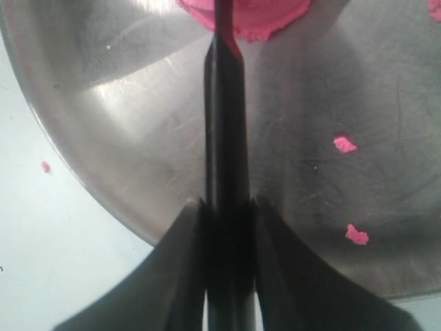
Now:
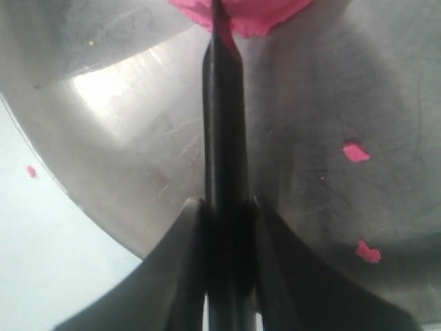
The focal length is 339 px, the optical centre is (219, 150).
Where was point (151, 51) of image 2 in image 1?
[163, 54]
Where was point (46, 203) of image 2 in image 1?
[58, 197]
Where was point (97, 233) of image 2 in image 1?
[106, 225]
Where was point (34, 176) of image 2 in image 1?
[48, 171]
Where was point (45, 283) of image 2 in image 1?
[52, 276]
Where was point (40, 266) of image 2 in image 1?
[49, 259]
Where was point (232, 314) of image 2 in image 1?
on the gripper
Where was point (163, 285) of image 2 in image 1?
on the gripper
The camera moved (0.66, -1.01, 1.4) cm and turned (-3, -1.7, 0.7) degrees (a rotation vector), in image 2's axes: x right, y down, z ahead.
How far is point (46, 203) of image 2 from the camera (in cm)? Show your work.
Same point in image 1: (58, 197)
Lens distortion: small
Corrected for the turn = (58, 197) rotated by (3, 1.7, -0.7) degrees = (72, 180)
Parallax in x = 72 − 46 = 26 px
Pixels from centre = 72 − 219 = -147 px
Depth = (focal length × move right − pixels from centre × move ahead) ÷ parallax = (339 × 0.66 − (-147) × 1.4) ÷ 26 = (223.74 − (-205.8)) ÷ 26 = 429.54 ÷ 26 = 16.5 cm
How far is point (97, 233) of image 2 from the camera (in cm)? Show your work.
Same point in image 1: (106, 225)
Lens distortion: small
Corrected for the turn = (106, 225) rotated by (3, 1.7, -0.7) degrees = (119, 207)
Parallax in y = 207 − 233 = -26 px
Pixels from centre = 207 − 150 = 57 px
Depth = (focal length × move down − pixels from centre × move ahead) ÷ parallax = (339 × (-1.01) − 57 × 1.4) ÷ (-26) = (-342.39 − 79.8) ÷ (-26) = -422.19 ÷ (-26) = 16.2 cm
